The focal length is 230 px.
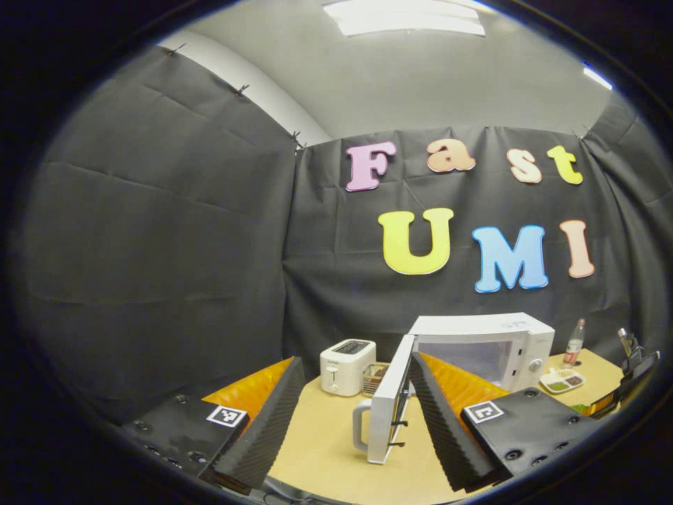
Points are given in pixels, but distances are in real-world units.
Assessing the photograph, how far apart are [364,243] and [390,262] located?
0.545 ft

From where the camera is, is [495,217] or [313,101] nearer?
[495,217]

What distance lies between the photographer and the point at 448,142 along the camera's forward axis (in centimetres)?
100.5

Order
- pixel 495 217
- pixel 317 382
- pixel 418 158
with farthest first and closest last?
pixel 418 158
pixel 495 217
pixel 317 382

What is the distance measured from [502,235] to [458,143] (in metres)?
0.64

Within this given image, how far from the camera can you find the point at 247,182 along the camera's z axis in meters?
1.00

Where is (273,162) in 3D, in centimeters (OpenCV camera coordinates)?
(-37.2, -59.2, 117.3)

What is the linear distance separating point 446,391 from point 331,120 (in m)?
3.34

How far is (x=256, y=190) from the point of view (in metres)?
1.05

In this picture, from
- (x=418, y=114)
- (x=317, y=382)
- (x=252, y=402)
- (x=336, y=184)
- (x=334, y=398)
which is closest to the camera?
(x=252, y=402)

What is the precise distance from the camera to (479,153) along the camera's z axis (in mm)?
920

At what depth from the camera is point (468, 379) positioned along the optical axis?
88 millimetres

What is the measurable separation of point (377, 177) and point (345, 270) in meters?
0.60

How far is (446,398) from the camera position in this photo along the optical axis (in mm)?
74

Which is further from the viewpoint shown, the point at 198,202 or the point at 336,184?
the point at 336,184

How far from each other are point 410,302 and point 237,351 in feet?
2.57

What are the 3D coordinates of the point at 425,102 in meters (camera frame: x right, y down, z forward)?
(1.015, -2.050, 1.947)

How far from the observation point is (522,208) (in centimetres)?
77.8

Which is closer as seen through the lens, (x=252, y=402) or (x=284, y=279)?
(x=252, y=402)

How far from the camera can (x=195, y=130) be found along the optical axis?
70.6 cm

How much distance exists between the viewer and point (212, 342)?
0.71 m

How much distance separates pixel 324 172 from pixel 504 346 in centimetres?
131.7

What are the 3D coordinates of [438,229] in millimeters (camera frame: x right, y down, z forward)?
(457, -119, 929)
